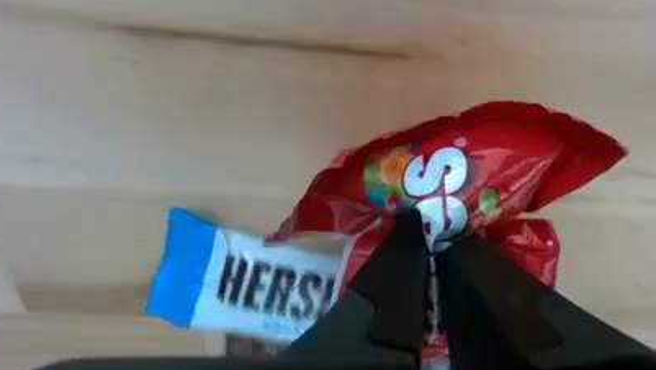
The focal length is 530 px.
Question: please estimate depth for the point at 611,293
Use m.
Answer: 0.145 meters.

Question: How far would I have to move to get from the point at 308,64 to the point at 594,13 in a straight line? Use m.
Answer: 0.058 meters.

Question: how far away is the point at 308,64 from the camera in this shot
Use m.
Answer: 0.108 meters.

